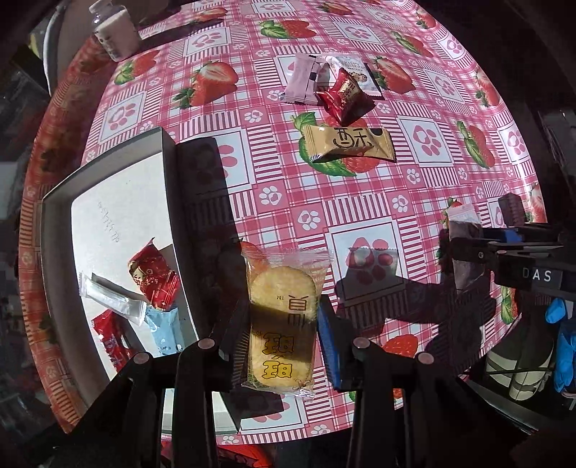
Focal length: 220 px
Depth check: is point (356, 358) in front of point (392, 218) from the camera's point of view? Yes
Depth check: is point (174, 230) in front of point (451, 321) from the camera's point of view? Yes
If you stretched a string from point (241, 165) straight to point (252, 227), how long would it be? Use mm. 61 millimetres
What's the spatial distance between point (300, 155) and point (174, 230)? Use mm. 131 millimetres
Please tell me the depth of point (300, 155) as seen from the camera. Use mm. 199 millimetres
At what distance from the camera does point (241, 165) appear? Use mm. 196 millimetres
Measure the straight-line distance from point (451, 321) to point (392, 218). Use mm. 143 millimetres
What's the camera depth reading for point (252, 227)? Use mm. 191 millimetres
